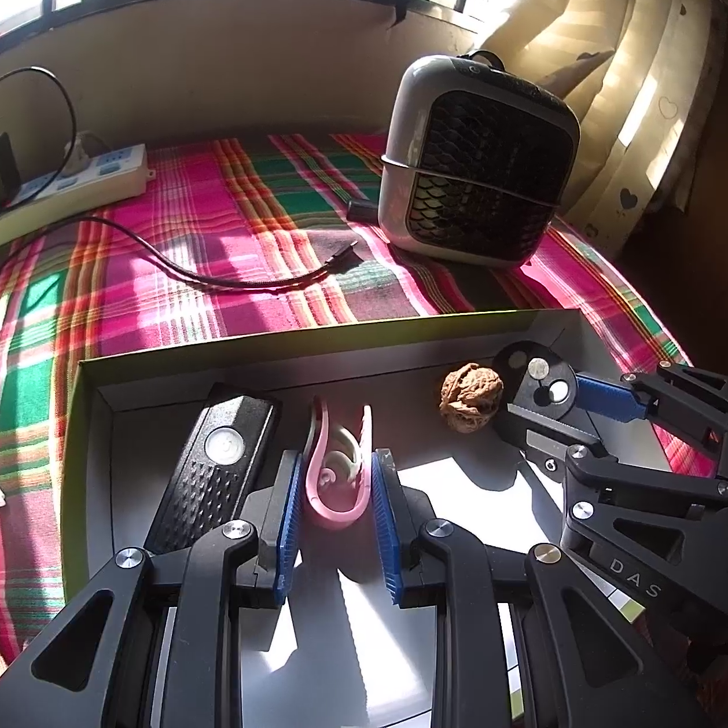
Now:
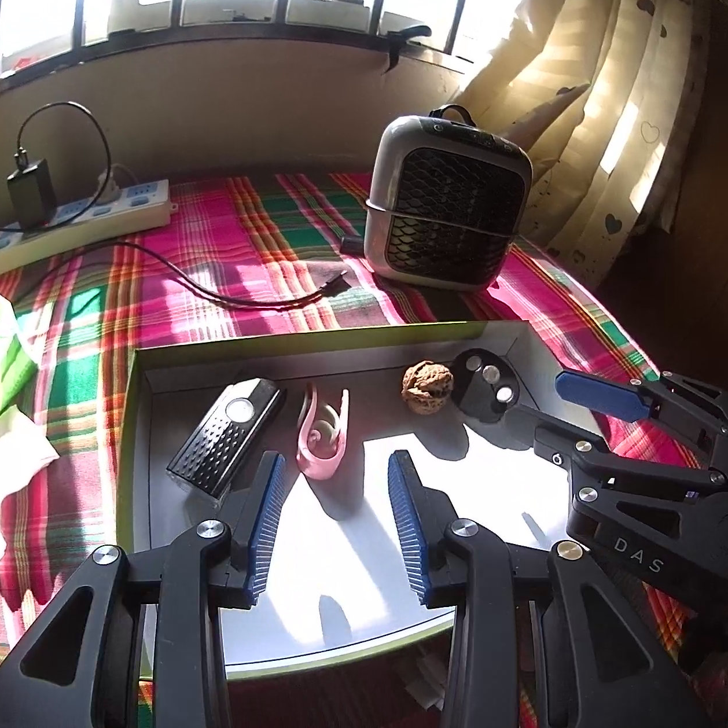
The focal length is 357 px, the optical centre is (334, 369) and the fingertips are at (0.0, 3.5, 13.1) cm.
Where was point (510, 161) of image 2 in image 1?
[556, 116]
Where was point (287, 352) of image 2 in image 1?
[289, 354]
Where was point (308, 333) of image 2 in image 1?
[314, 330]
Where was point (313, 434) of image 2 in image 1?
[325, 475]
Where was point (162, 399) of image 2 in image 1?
[126, 420]
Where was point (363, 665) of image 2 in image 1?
out of view
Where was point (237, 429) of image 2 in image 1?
[227, 475]
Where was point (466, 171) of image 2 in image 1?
[506, 122]
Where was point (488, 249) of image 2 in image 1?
[528, 220]
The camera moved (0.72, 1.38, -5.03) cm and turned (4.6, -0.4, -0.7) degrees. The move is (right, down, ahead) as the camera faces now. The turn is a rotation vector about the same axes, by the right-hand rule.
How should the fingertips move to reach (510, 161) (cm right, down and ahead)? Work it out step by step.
Match in image 1: (556, 116)
Lens distortion: too large to triangulate
Depth ≈ 19.2 cm
Right of the camera ≈ 12.1 cm
Down from the camera ≈ -14.2 cm
From the fingertips = (right, down, depth) - fingertips = (12.1, -14.2, 19.2) - (0.0, 3.5, 13.1) = (12.1, -17.7, 6.1) cm
Would closing now pinch that exact spot? no
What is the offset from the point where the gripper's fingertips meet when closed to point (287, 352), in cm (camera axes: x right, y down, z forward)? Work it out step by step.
Match in image 1: (289, 354)
Lens distortion: small
Without the rotation = (289, 354) rotated by (-4.6, 0.4, 0.7) degrees = (292, 382)
Disparity in y = 382 - 352 = 30 px
Pixels from centre = 382 - 369 = 13 px
Depth = (focal length * move down - pixels from centre * move ahead) / disparity = (357 * 1.38 - 13 * (-5.03)) / 30 = (492.66 - (-65.39)) / 30 = 558.05 / 30 = 18.6 cm
Right of the camera = (x - centre x) * depth / focal length = (287 - 334) * 18.6 / 357 = -2.4 cm
Down from the camera = (y - centre y) * depth / focal length = (352 - 369) * 18.6 / 357 = -0.9 cm
From the fingertips = (right, down, depth) - fingertips = (-2.4, -0.9, 18.6) - (0.0, 3.5, 13.1) = (-2.4, -4.4, 5.5) cm
Would closing now pinch that exact spot? no
